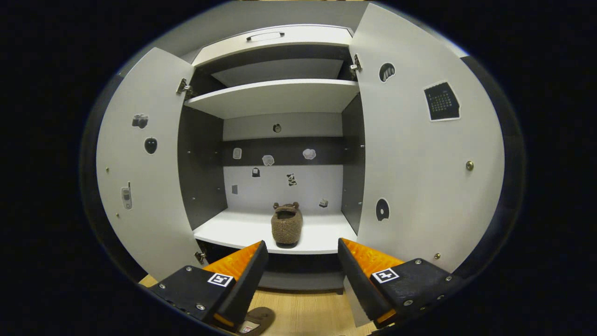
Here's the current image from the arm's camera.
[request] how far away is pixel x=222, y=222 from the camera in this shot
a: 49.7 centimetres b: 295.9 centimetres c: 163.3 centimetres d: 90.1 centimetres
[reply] a
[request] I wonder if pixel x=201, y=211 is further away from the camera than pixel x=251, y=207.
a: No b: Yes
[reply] a
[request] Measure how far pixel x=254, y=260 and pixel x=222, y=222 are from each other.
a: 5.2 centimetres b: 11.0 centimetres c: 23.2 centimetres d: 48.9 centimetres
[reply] d
